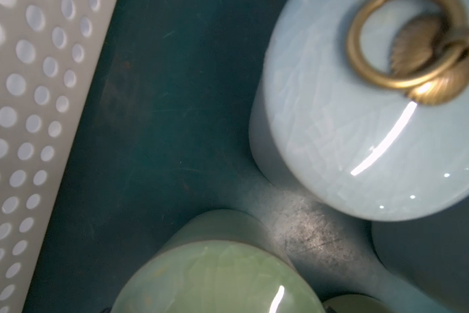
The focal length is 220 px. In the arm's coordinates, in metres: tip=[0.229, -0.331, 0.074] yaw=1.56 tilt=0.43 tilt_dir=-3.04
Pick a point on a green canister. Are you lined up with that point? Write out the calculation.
Green canister: at (211, 296)
Going straight down, the gripper lands at: (227, 254)
Gap right in the picture ≈ -0.002 m
Gap up in the picture ≈ 0.020 m, ignoring height (the point only appears below the landing spot because of the viewpoint)
Picture right, in the arm's axes = (cos(yaw), sin(yaw)) = (cos(1.56), sin(1.56)) = (0.011, 1.000)
Picture up, in the arm's axes = (-sin(yaw), cos(yaw)) = (-1.000, 0.011)
Move = gap right × picture right + gap up × picture up = -0.002 × (0.011, 1.000) + 0.020 × (-1.000, 0.011) = (-0.020, -0.002) m
New position = tip + move = (0.229, -0.331) + (-0.020, -0.002) = (0.209, -0.333) m
Distance to move = √((-0.020)² + (-0.002)²) = 0.02010 m
Lined up (within 0.02 m)? 0.02010 ≥ 0.02, so no
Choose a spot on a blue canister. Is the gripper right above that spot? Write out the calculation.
Blue canister: at (392, 104)
Going straight down, the gripper lands at: (227, 254)
Gap right in the picture ≈ 0.047 m
Gap up in the picture ≈ 0.072 m
Picture right, in the arm's axes = (cos(yaw), sin(yaw)) = (cos(1.56), sin(1.56)) = (0.011, 1.000)
Picture up, in the arm's axes = (-sin(yaw), cos(yaw)) = (-1.000, 0.011)
Move = gap right × picture right + gap up × picture up = 0.047 × (0.011, 1.000) + 0.072 × (-1.000, 0.011) = (-0.071, 0.048) m
New position = tip + move = (0.229, -0.331) + (-0.071, 0.048) = (0.158, -0.283) m
Distance to move = √((-0.071)² + 0.048²) = 0.086 m
Lined up (within 0.02 m)? 0.086 ≥ 0.02, so no
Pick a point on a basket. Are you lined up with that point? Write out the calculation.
Basket: at (9, 132)
Going straight down, the gripper lands at: (227, 254)
Gap right in the picture ≈ -0.093 m
Gap up in the picture ≈ 0.071 m
Picture right, in the arm's axes = (cos(yaw), sin(yaw)) = (cos(1.56), sin(1.56)) = (0.011, 1.000)
Picture up, in the arm's axes = (-sin(yaw), cos(yaw)) = (-1.000, 0.011)
Move = gap right × picture right + gap up × picture up = -0.093 × (0.011, 1.000) + 0.071 × (-1.000, 0.011) = (-0.072, -0.092) m
New position = tip + move = (0.229, -0.331) + (-0.072, -0.092) = (0.157, -0.423) m
Distance to move = √((-0.072)² + (-0.092)²) = 0.117 m
Lined up (within 0.02 m)? 0.117 ≥ 0.02, so no
